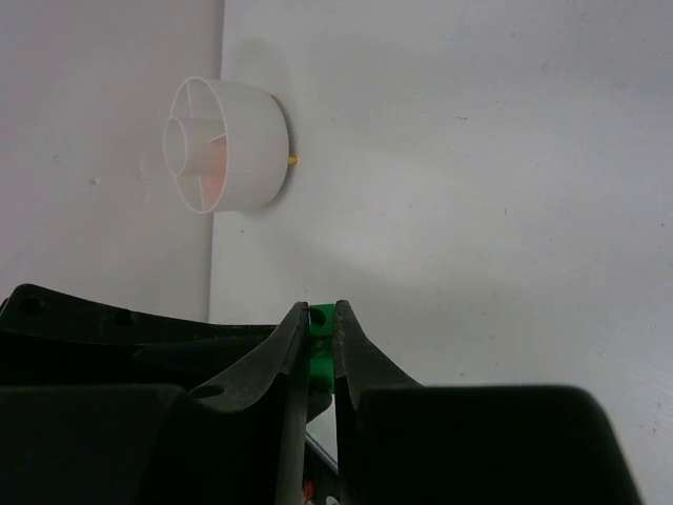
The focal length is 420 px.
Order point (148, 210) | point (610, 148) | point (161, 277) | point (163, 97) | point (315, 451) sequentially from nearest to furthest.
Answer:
point (315, 451)
point (610, 148)
point (163, 97)
point (148, 210)
point (161, 277)

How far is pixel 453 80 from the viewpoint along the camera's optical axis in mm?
326

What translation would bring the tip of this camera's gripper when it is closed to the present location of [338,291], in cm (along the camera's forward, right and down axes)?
(31.5, 0.5, 2.1)

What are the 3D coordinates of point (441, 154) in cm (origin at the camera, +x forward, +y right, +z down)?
(34.4, 8.5, -8.4)

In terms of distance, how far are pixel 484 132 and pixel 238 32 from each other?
37.8 cm

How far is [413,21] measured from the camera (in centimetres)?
34.4

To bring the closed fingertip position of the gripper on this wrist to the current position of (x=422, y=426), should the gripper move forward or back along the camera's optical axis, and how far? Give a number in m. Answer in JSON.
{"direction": "back", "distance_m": 0.117}

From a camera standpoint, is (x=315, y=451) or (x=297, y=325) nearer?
(x=315, y=451)

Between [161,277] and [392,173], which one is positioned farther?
[161,277]

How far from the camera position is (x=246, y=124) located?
1.392ft

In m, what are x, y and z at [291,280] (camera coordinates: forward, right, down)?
(0.526, -0.059, 0.031)

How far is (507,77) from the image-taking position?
295mm

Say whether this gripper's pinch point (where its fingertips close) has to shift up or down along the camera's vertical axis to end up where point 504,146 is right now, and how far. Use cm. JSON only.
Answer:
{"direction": "up", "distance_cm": 9.9}

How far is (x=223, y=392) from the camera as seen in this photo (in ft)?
0.24

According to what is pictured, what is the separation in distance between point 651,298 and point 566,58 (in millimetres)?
161

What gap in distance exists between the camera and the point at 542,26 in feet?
0.90

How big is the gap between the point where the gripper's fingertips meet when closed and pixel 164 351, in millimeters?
66

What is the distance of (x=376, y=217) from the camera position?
1.329 feet

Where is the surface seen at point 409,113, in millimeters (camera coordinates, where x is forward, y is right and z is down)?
(360, 62, -124)

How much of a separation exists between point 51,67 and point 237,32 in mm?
219

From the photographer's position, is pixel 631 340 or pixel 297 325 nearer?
pixel 297 325

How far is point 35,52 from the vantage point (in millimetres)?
448

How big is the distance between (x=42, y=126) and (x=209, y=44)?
23.5 centimetres

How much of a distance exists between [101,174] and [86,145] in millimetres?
40

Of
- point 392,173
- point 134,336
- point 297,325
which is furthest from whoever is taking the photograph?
point 392,173

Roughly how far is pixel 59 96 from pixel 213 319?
0.39 meters

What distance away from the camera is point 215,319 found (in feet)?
2.33
